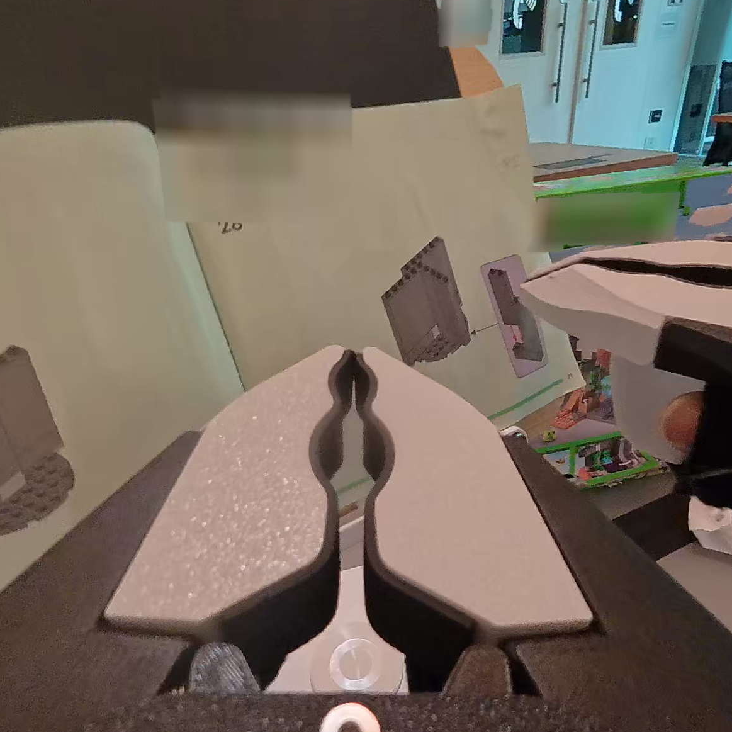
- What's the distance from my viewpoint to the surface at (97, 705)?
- 5.2cm.
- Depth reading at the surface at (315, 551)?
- 7.1cm.
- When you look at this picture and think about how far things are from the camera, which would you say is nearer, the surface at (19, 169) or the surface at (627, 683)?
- The surface at (627, 683).
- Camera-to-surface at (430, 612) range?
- 6.5cm.
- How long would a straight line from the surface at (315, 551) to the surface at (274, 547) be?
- 0.6cm.
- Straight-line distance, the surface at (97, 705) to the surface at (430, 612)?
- 4.0cm.
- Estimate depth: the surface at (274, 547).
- 7.1cm.
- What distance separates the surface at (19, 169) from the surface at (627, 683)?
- 21.5cm.
